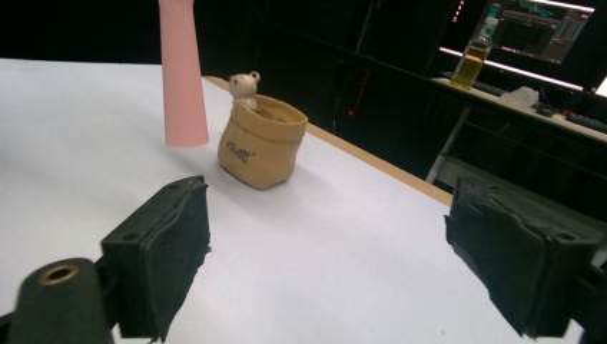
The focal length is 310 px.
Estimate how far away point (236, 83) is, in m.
0.295
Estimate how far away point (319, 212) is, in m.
0.314
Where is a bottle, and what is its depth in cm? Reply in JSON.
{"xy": [478, 45], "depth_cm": 110.0}
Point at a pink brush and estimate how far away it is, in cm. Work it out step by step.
Location: (186, 131)
Opposite edges: (163, 73), (199, 72)
Apparent size = sqrt((199 - 163)**2 + (73 - 72)**2) = 36 px
True size ~ 2.4 cm
Distance from the camera = focal length * true size / apparent size = 310 * 2.4 / 36 = 20.7 cm
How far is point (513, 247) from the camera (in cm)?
7.2
